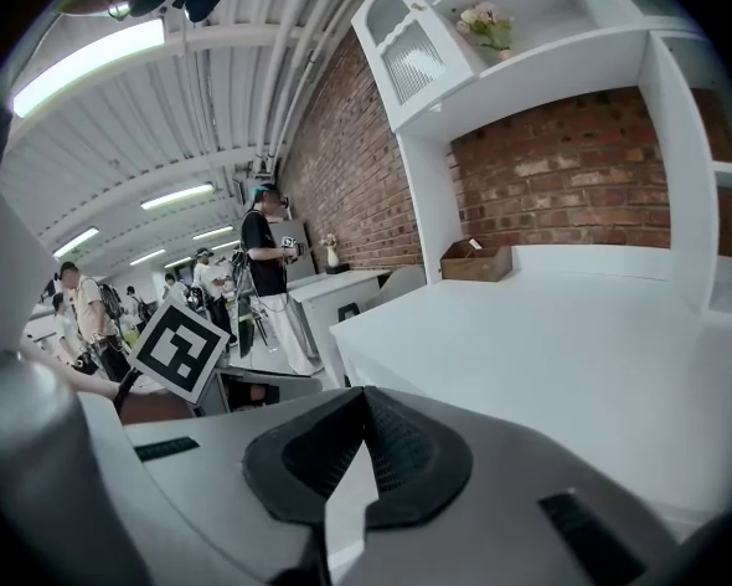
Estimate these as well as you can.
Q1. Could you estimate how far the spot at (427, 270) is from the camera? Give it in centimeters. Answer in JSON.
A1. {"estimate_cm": 59.5}

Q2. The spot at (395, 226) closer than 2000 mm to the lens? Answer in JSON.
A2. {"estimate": true}

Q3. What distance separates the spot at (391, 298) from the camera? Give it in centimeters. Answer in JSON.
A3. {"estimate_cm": 103.0}

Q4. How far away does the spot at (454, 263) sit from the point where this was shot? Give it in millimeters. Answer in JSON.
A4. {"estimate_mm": 568}

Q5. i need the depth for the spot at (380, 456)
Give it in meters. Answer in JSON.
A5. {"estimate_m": 0.083}

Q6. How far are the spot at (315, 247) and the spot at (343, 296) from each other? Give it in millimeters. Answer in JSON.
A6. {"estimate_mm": 1489}

